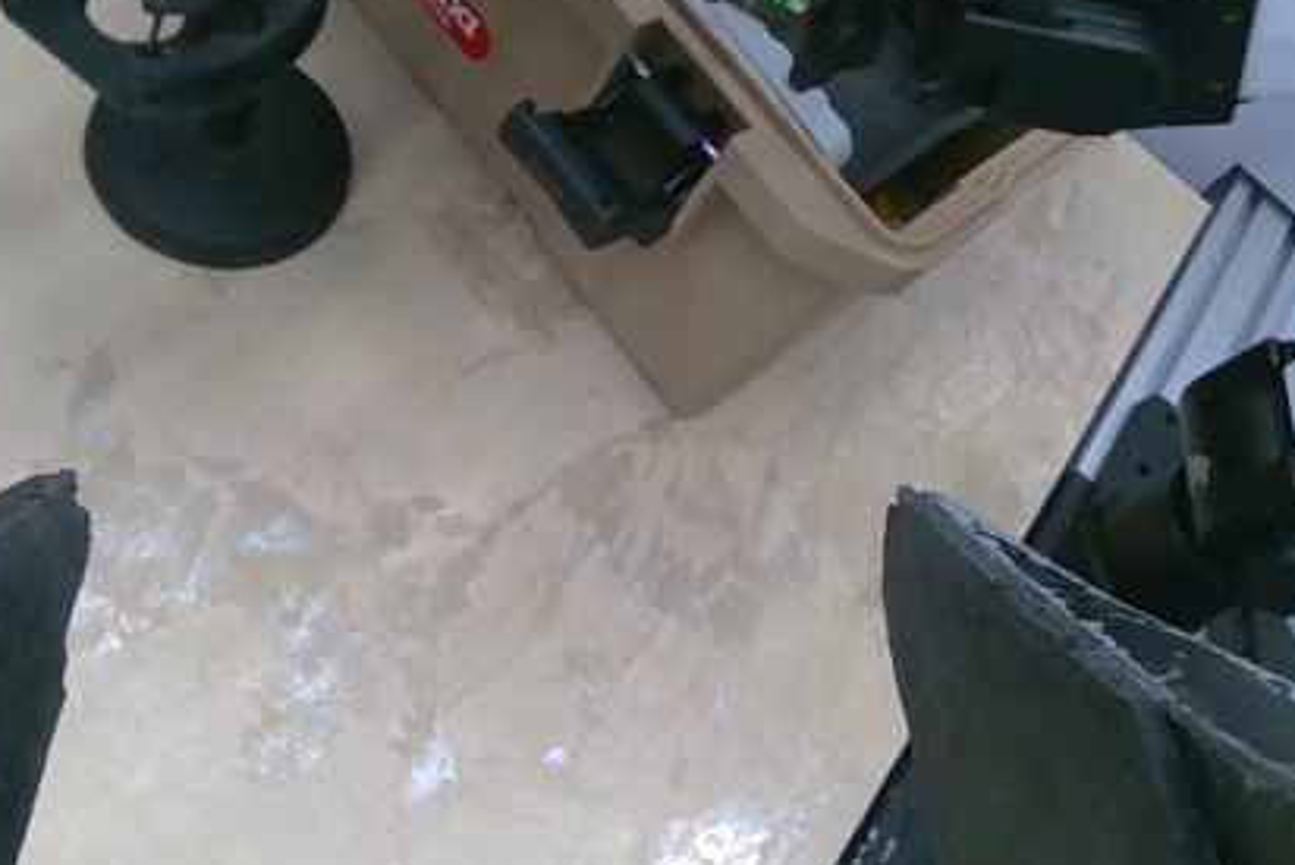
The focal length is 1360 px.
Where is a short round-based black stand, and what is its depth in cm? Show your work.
Pixel: (227, 184)
Opposite edges: (97, 199), (351, 152)
Span in pixels = √((351 − 97)² + (199 − 152)²) = 258 px
Actual span ≈ 10.7 cm
Distance from the camera = focal length × actual span ÷ span in pixels = 1360 × 10.7 ÷ 258 = 56.4 cm
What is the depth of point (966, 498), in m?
0.619
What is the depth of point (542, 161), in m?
0.437
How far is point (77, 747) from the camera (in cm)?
44.3
